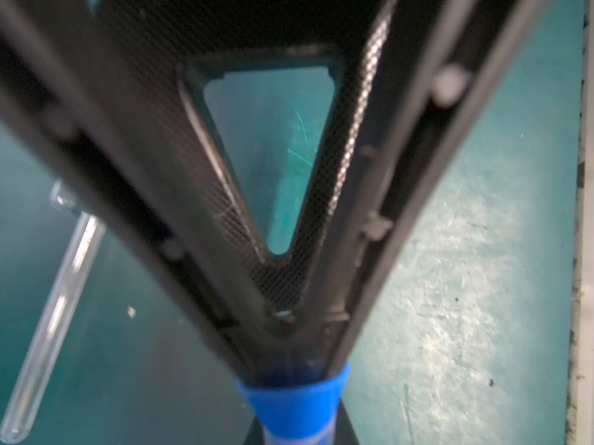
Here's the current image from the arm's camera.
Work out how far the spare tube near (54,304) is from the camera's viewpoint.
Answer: 0.175 m
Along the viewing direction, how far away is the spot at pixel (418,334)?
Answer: 0.138 m
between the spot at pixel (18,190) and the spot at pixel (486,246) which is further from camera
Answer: the spot at pixel (18,190)
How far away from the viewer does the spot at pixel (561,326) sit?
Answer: 0.129 m
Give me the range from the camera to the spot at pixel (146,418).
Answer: 0.149 m
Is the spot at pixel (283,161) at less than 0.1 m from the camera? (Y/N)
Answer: N
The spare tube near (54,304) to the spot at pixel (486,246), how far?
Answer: 0.289 m
